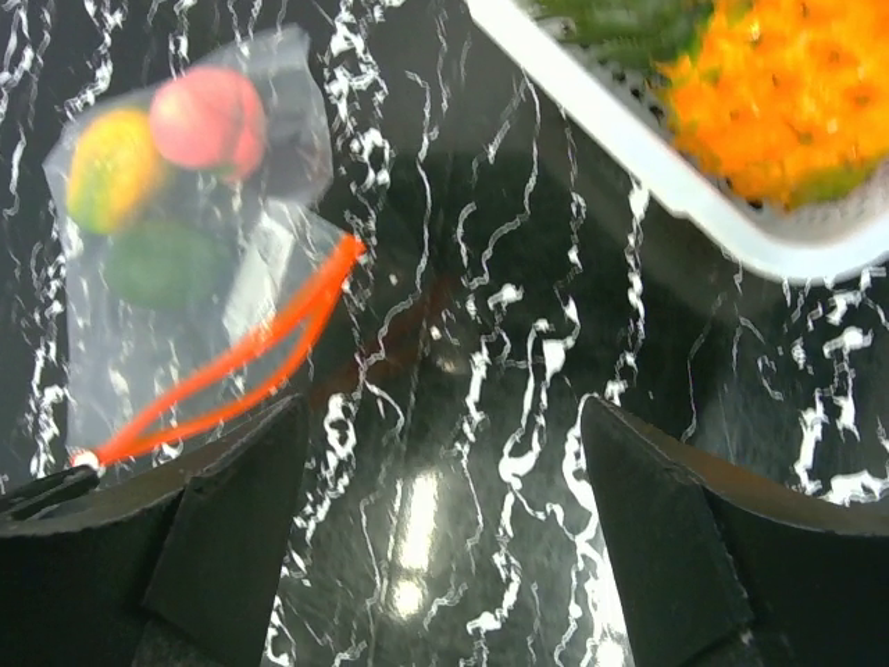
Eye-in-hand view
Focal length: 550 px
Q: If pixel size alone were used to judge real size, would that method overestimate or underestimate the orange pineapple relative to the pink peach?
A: overestimate
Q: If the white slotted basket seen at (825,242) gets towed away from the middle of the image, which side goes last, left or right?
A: left
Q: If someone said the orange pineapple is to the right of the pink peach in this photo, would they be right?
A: yes
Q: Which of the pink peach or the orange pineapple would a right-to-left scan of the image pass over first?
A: the orange pineapple
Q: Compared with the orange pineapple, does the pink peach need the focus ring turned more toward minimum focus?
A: no
